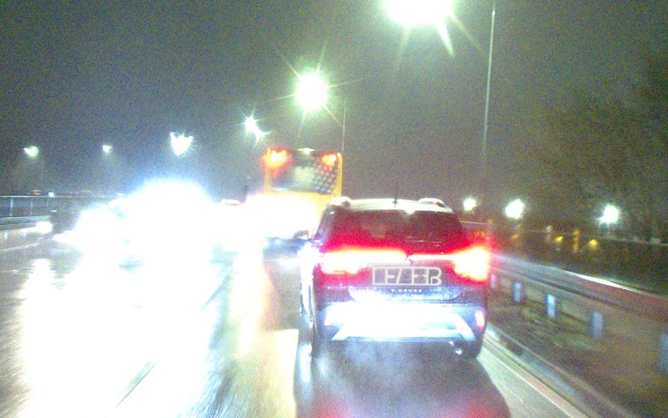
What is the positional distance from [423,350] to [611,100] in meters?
16.8

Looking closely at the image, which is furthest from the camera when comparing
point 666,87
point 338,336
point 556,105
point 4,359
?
point 556,105

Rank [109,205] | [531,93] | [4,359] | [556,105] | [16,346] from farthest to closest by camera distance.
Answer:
[556,105]
[531,93]
[109,205]
[16,346]
[4,359]

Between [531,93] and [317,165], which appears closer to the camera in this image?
[317,165]

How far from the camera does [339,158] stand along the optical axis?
21.2 metres

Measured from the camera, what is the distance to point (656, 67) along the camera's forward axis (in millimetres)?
20652

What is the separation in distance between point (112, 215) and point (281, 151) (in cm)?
543

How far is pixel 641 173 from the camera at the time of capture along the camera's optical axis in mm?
23337

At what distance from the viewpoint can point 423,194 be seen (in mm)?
5977

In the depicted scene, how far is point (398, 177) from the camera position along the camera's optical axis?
230 inches

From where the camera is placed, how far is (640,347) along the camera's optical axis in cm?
662

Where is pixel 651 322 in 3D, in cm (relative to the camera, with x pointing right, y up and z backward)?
(258, -87, -547)

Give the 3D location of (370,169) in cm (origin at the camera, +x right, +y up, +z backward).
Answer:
(32, 33, -585)

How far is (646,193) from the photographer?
23402 mm

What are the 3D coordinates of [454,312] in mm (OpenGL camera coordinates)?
(1026, -840, -5758)

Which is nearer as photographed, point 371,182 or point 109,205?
point 371,182

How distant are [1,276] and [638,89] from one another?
16.9 metres

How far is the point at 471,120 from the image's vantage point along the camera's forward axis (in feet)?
19.4

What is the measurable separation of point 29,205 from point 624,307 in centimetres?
2780

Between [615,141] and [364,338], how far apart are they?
70.8 feet

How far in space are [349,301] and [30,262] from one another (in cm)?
1179

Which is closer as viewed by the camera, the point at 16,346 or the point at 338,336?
the point at 338,336

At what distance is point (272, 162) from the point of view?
20911mm
